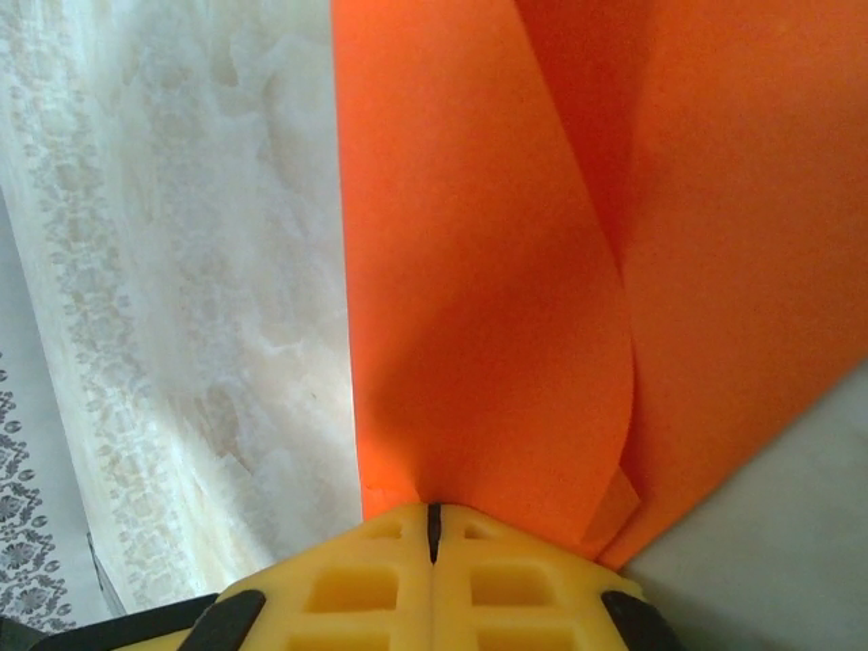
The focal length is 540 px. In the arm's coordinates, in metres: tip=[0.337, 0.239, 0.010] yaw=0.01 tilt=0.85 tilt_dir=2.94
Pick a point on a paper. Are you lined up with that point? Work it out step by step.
Paper: pixel (487, 270)
Going straight down, the gripper lands at: (448, 526)
Error right in the image ≈ 0.008 m
Error up in the image ≈ 0.048 m
Image right, in the arm's axes = (cos(yaw), sin(yaw)) = (cos(0.01), sin(0.01)) = (1.000, 0.010)
Image up, in the arm's axes = (-sin(yaw), cos(yaw)) = (-0.010, 1.000)
Move = error right × image right + error up × image up = 0.008 × (1.000, 0.010) + 0.048 × (-0.010, 1.000) = (0.008, 0.048) m
Target = tip + move = (0.337, 0.239) + (0.008, 0.048) = (0.345, 0.287) m
Length of the move = √(0.008² + 0.048²) = 0.049 m
Lined up (within 0.02 m)? 0.049 ≥ 0.02, so no
